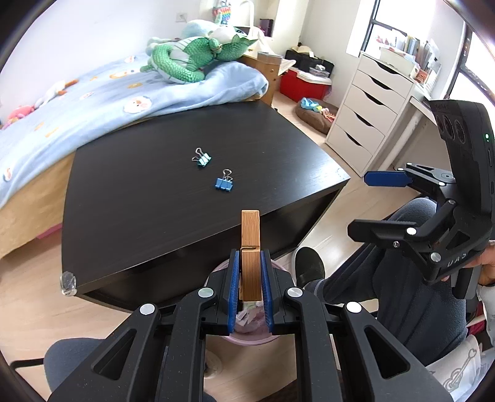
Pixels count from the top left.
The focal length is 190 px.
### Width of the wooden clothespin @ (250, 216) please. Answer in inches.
Around 0.5 inches

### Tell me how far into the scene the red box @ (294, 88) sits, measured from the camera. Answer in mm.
Around 1427 millimetres

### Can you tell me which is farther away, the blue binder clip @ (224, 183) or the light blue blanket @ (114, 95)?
The light blue blanket

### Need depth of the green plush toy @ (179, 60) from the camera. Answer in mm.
Around 441 millimetres

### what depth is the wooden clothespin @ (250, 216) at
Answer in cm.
Around 12.6 centimetres

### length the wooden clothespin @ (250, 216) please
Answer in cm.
Around 5.9 centimetres

